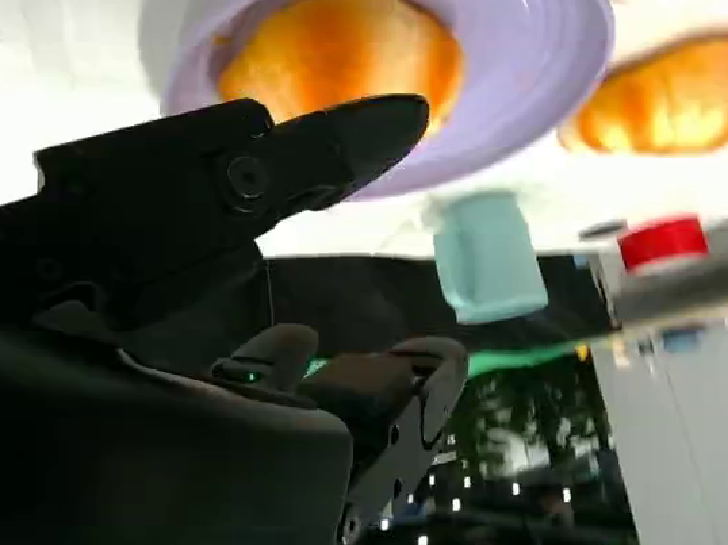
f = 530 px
Prompt: distance camera the bread near [341, 45]
Response: Around 0.19 metres.

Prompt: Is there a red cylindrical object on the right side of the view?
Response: Yes, there is

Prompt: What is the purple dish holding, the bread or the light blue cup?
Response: Bread

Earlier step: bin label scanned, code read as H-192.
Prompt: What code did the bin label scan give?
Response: The bin label scan gave H-192.

Prompt: How far are the bread near [341, 45] and the spot at pixel [453, 488] from each other?
Response: Straight line: 4.80 metres.

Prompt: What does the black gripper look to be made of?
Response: Black plastic and metal

